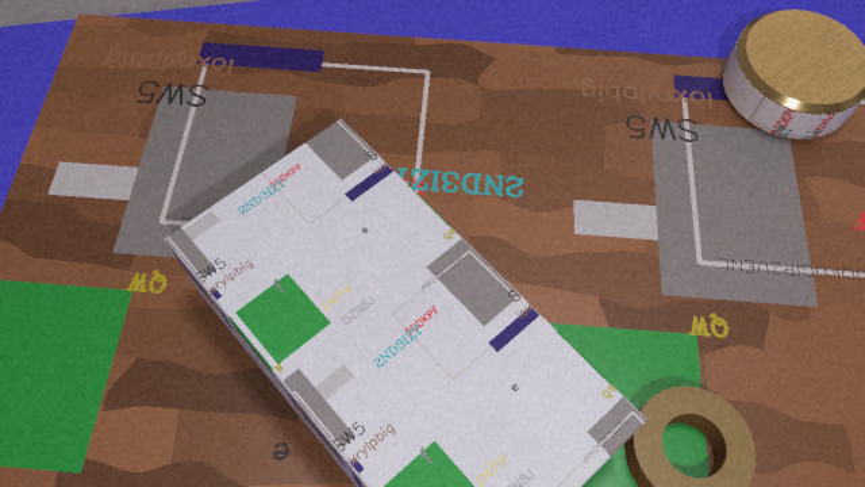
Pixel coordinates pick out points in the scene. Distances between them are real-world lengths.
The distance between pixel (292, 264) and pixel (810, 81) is 33.5 cm.
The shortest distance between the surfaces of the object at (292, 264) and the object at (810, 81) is 22.2 cm.
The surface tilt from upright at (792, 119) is 0 degrees.
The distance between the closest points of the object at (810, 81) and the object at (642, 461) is 18.8 cm.
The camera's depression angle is 63 degrees.
